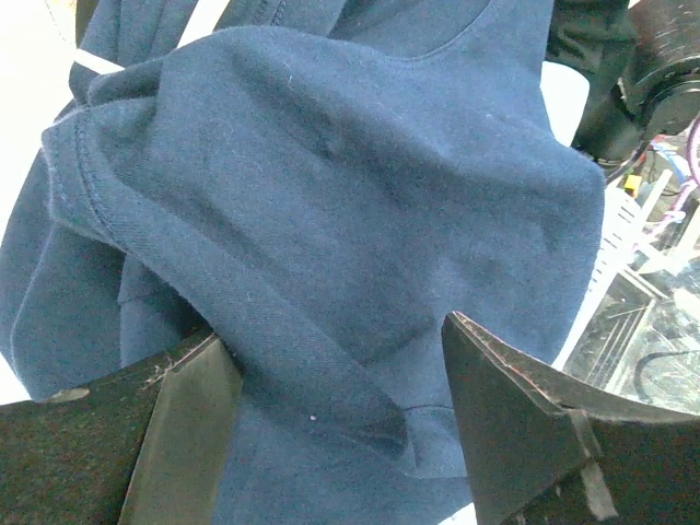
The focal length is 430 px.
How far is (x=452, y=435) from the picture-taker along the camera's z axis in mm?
153

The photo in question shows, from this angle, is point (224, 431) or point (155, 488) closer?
point (155, 488)

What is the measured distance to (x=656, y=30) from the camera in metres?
0.292

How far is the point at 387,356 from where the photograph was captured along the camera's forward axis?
0.495 ft

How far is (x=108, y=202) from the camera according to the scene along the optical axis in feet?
0.352

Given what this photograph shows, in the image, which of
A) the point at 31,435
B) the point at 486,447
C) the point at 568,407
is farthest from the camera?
the point at 486,447

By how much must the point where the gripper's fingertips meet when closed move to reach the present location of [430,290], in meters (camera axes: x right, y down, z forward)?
(0.032, -0.009, 0.004)

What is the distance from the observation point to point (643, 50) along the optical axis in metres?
0.297

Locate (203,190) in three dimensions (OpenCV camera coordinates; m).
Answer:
(-0.043, -0.021, 0.122)

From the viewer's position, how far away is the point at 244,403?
5.49 inches

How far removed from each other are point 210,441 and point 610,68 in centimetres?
34.5

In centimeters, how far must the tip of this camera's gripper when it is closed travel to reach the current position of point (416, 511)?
8.5

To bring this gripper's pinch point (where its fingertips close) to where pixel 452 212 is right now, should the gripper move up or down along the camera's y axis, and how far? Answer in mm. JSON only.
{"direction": "up", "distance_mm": 38}

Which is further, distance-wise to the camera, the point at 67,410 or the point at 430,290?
the point at 430,290

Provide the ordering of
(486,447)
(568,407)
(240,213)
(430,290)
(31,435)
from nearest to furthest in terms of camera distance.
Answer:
1. (31,435)
2. (568,407)
3. (486,447)
4. (240,213)
5. (430,290)

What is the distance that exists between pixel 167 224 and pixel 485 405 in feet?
0.306

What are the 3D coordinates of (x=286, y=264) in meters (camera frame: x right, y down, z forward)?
(-0.020, 0.000, 0.132)

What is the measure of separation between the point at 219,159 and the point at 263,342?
0.055 m

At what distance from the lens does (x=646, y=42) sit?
0.296 metres

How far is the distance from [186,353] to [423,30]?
0.151 metres

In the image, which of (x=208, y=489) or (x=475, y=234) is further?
(x=475, y=234)

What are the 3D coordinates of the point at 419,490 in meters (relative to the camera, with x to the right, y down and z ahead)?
(0.026, 0.088, 0.165)

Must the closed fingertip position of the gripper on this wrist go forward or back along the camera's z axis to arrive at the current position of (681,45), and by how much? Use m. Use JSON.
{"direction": "forward", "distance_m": 0.131}

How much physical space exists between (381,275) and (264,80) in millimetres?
72

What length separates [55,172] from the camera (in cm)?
10.8

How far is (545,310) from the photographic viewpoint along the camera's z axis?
0.172m
